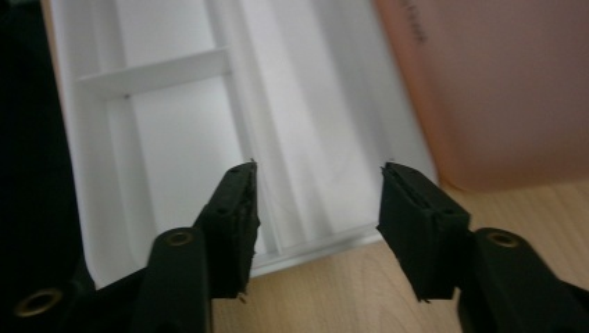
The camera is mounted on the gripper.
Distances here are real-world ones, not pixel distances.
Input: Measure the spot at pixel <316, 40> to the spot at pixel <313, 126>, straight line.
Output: 2.2 inches.
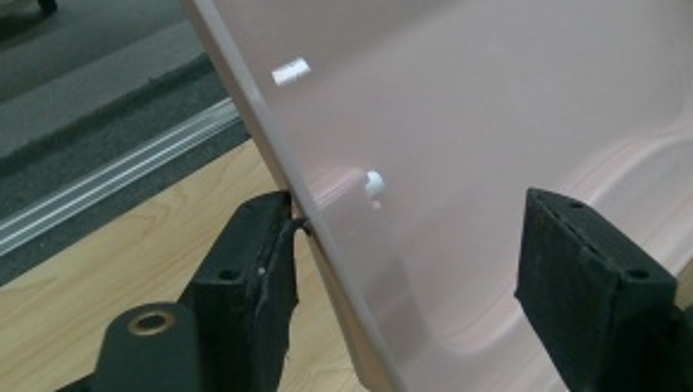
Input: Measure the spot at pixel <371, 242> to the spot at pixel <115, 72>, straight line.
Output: 57.8 inches.
